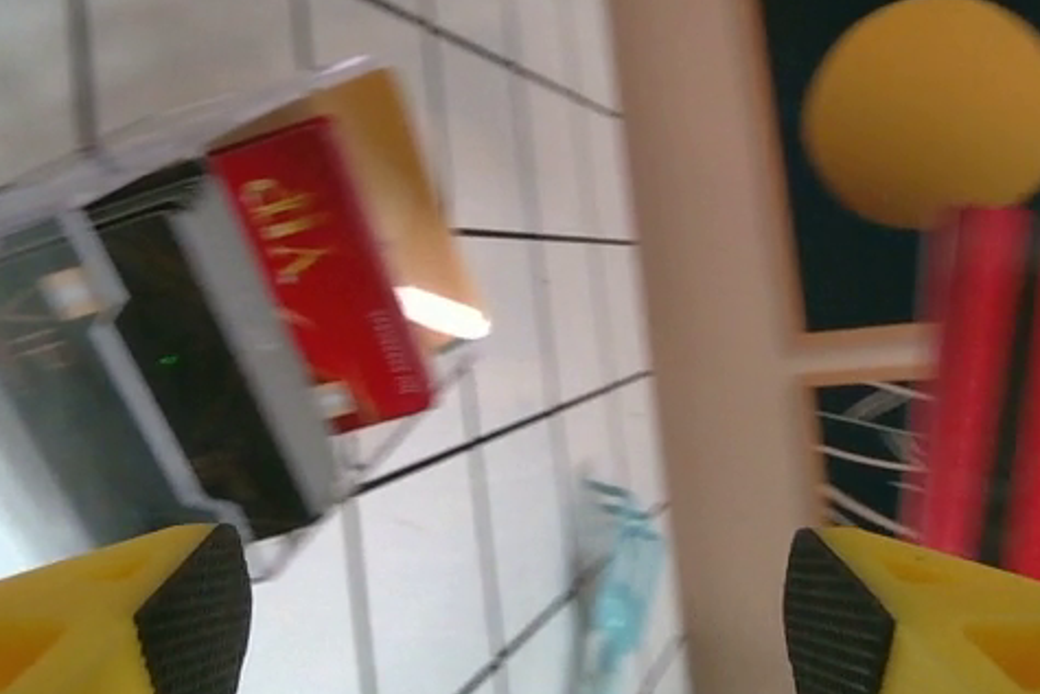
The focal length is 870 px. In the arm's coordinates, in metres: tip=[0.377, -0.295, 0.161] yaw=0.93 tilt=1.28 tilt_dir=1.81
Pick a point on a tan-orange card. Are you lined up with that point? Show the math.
Tan-orange card: pixel (406, 147)
Going straight down, the gripper lands: left of the picture
Gap right in the picture ≈ 0.098 m
Gap up in the picture ≈ 0.117 m
Picture right, in the arm's axes = (cos(yaw), sin(yaw)) = (cos(0.93), sin(0.93)) = (0.598, 0.802)
Picture up, in the arm's axes = (-sin(yaw), cos(yaw)) = (-0.802, 0.598)
Move = gap right × picture right + gap up × picture up = 0.098 × (0.598, 0.802) + 0.117 × (-0.802, 0.598) = (-0.035, 0.149) m
Goal = tip + move = (0.377, -0.295) + (-0.035, 0.149) = (0.342, -0.146) m
Length of the move = √((-0.035)² + 0.149²) = 0.153 m
Lined up (within 0.02 m)? 0.153 ≥ 0.02, so no
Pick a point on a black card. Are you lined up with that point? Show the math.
Black card: pixel (206, 355)
Going straight down, the gripper lands: left of the picture
Gap right in the picture ≈ 0.050 m
Gap up in the picture ≈ 0.046 m
Picture right, in the arm's axes = (cos(yaw), sin(yaw)) = (cos(0.93), sin(0.93)) = (0.598, 0.802)
Picture up, in the arm's axes = (-sin(yaw), cos(yaw)) = (-0.802, 0.598)
Move = gap right × picture right + gap up × picture up = 0.050 × (0.598, 0.802) + 0.046 × (-0.802, 0.598) = (-0.007, 0.068) m
Goal = tip + move = (0.377, -0.295) + (-0.007, 0.068) = (0.370, -0.227) m
Length of the move = √((-0.007)² + 0.068²) = 0.068 m
Lined up (within 0.02 m)? 0.068 ≥ 0.02, so no
